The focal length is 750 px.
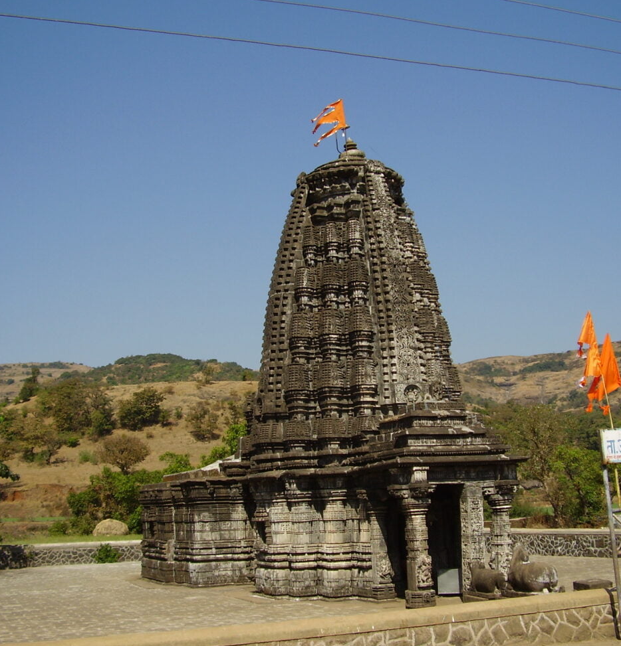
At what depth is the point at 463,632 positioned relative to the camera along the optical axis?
35.0 feet

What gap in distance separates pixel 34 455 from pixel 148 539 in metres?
48.4

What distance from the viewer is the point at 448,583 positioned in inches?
656

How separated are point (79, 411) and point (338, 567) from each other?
2541 inches

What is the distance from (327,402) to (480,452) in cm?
470

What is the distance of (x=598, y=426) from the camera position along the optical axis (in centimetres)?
7042

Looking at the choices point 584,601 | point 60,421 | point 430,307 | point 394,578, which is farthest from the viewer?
point 60,421

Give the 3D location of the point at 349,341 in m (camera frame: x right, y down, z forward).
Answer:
(1.03, 0.49, 19.79)

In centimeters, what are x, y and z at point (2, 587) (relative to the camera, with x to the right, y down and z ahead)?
(-983, 846, 2400)

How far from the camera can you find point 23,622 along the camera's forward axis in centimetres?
1657

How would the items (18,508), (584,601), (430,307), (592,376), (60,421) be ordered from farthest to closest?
1. (60,421)
2. (18,508)
3. (430,307)
4. (592,376)
5. (584,601)

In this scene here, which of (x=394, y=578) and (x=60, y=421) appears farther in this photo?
(x=60, y=421)

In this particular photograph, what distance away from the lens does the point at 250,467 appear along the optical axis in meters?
20.6

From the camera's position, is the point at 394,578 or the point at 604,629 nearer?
the point at 604,629

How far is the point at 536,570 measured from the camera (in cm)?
1435

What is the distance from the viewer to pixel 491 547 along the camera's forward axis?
15.9 meters

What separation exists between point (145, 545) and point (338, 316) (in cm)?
1064

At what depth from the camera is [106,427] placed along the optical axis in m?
74.3

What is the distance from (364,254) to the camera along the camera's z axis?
68.0 feet

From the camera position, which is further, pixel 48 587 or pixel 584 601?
pixel 48 587

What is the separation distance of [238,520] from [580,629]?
1171 cm

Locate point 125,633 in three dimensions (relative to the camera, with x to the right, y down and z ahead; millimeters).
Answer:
(-3491, 5875, 14196)

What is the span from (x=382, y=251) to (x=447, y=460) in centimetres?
698
